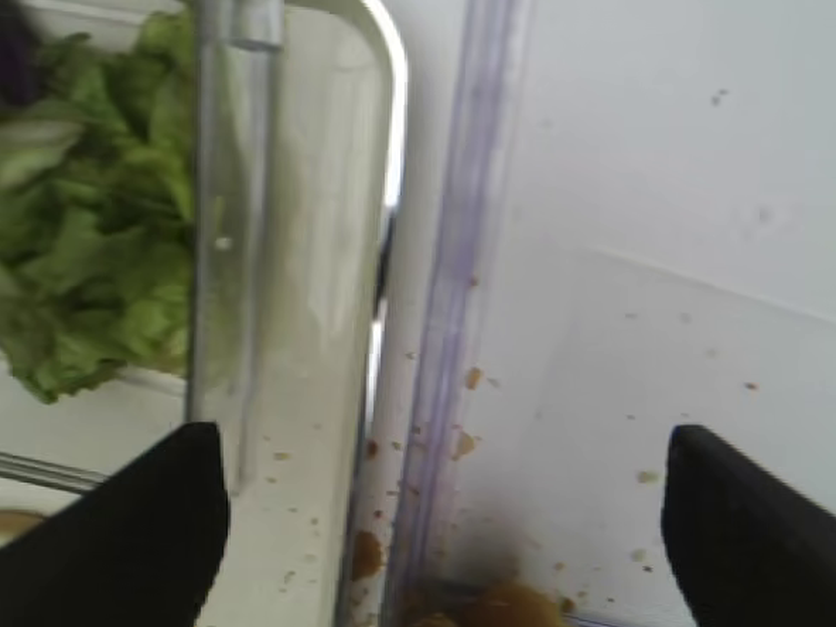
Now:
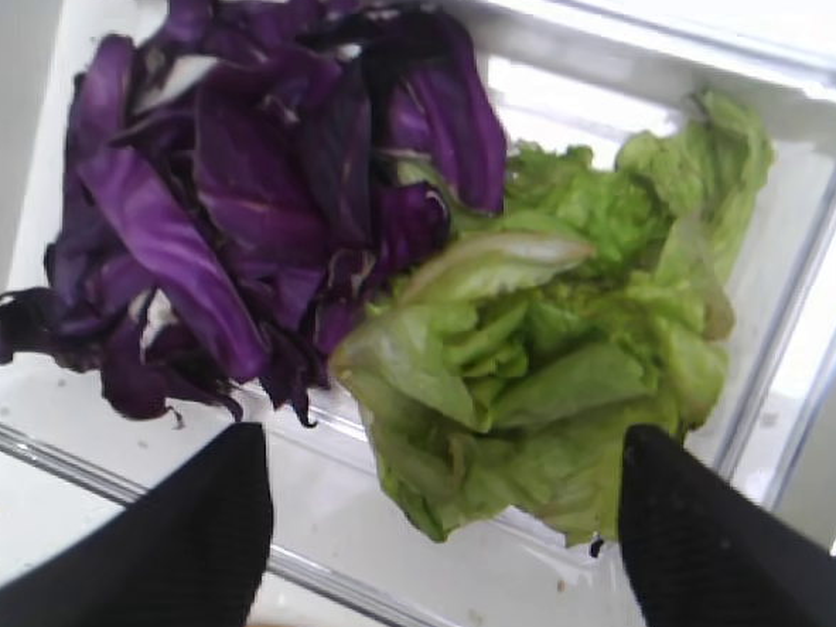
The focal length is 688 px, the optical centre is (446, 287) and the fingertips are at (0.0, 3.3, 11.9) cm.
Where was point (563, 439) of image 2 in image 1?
[152, 298]
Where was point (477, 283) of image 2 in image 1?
[12, 171]
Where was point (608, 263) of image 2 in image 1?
[121, 135]
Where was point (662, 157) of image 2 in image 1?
[179, 34]
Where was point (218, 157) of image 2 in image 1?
out of view
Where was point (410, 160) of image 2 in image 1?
out of view
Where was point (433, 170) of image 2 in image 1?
out of view
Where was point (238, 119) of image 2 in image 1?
out of view
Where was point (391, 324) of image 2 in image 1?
out of view
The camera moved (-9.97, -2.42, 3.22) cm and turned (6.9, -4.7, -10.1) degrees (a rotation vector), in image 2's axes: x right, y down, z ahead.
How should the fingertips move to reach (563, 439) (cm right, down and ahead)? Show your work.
Match in image 1: (152, 298)
Lens distortion: small
Corrected for the turn = (152, 298) rotated by (-6.9, 4.7, 10.1) degrees = (211, 334)
Parallax in x = 211 - 563 = -352 px
Pixels from centre = 211 - 446 = -235 px
Depth = (focal length * move right - pixels from centre * move ahead) / parallax = (688 * (-9.97) - (-235) * 3.22) / (-352) = (-6859.36 - (-756.7)) / (-352) = -6102.66 / (-352) = 17.3 cm
Right of the camera = (x - centre x) * depth / focal length = (563 - 446) * 17.3 / 688 = 2.9 cm
Down from the camera = (y - centre y) * depth / focal length = (439 - 287) * 17.3 / 688 = 3.8 cm
Offset = (right, down, depth) - fingertips = (2.9, 3.8, 17.3) - (0.0, 3.3, 11.9) = (2.9, 0.5, 5.4) cm
Is that point where the fingertips would close? no
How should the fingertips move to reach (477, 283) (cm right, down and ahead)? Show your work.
Match in image 1: (12, 171)
Lens distortion: small
Corrected for the turn = (12, 171) rotated by (-6.9, 4.7, 10.1) degrees = (112, 193)
Parallax in x = 112 - 477 = -365 px
Pixels from centre = 112 - 446 = -334 px
Depth = (focal length * move right - pixels from centre * move ahead) / parallax = (688 * (-9.97) - (-334) * 3.22) / (-365) = (-6859.36 - (-1075.48)) / (-365) = -5783.88 / (-365) = 15.8 cm
Right of the camera = (x - centre x) * depth / focal length = (477 - 446) * 15.8 / 688 = 0.7 cm
Down from the camera = (y - centre y) * depth / focal length = (283 - 287) * 15.8 / 688 = -0.1 cm
Offset = (right, down, depth) - fingertips = (0.7, -0.1, 15.8) - (0.0, 3.3, 11.9) = (0.7, -3.4, 3.9) cm
Is that point where the fingertips would close? no
